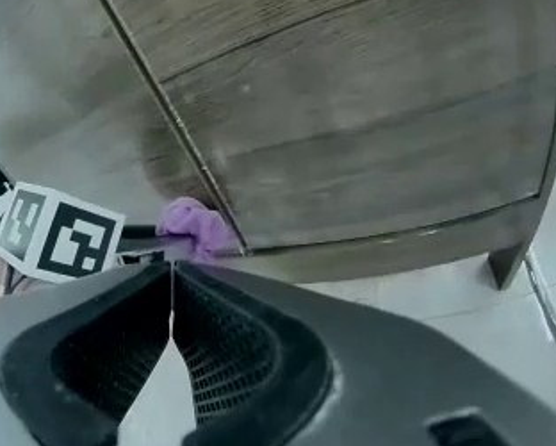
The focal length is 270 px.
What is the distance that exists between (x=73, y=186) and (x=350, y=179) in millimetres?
362

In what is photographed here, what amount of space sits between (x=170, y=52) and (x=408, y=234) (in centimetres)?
32.2

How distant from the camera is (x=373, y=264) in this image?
0.383 meters

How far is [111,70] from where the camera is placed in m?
0.188

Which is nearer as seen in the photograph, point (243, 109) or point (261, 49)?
point (261, 49)

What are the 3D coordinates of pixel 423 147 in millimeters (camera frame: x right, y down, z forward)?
(135, -59, 248)

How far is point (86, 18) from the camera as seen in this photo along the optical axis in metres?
0.146

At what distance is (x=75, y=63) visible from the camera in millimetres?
178

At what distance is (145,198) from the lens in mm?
320

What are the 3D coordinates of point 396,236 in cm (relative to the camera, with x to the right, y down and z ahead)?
(13.8, 2.0, 33.8)

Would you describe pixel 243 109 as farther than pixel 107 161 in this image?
No

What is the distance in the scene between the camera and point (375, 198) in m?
0.297

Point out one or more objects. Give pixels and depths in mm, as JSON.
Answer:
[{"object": "cloth", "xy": [204, 231], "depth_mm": 298}]

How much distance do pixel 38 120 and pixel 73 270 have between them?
228 millimetres

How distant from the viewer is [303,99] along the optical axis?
0.705ft

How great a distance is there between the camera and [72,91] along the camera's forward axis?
202 millimetres

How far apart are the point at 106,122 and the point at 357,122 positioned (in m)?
0.252
